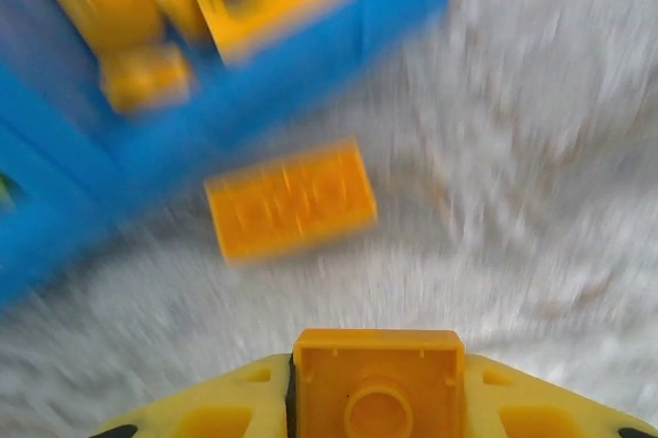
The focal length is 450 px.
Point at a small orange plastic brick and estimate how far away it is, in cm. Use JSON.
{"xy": [278, 208], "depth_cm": 18.1}
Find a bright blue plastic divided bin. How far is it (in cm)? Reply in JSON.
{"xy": [86, 168], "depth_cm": 14.2}
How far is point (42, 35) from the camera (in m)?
0.16
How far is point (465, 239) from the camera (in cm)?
19.6
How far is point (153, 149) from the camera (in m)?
0.15
